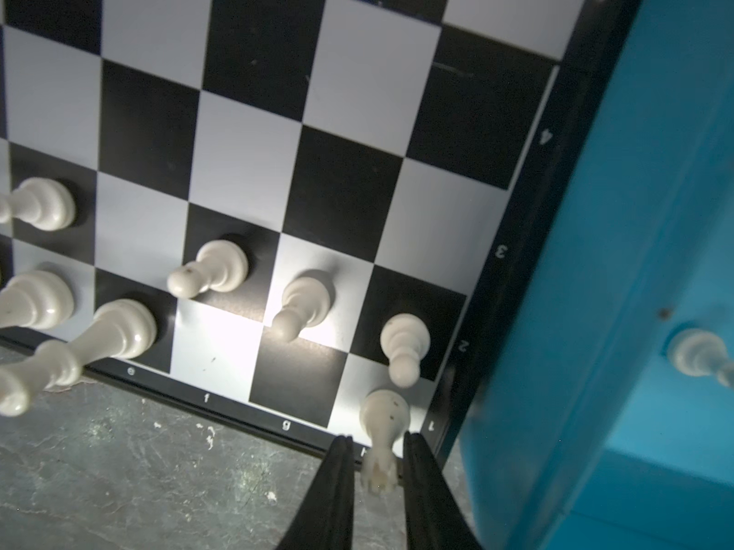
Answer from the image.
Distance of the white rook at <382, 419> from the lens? I'd say 0.101 m.
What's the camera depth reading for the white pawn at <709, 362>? 0.097 m, roughly.
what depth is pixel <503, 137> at It's roughly 0.085 m from the lens.
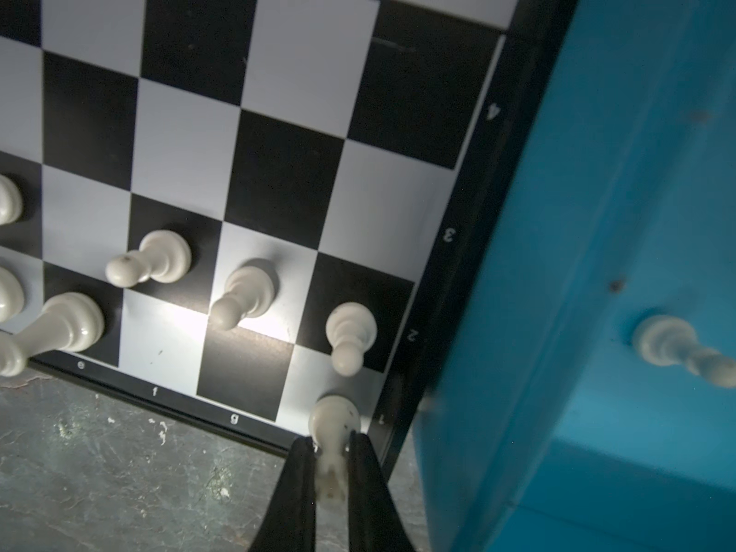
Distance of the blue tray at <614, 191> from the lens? I'd say 0.056 m.
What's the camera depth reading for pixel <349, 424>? 0.102 m, roughly.
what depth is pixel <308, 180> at It's roughly 0.090 m from the lens.
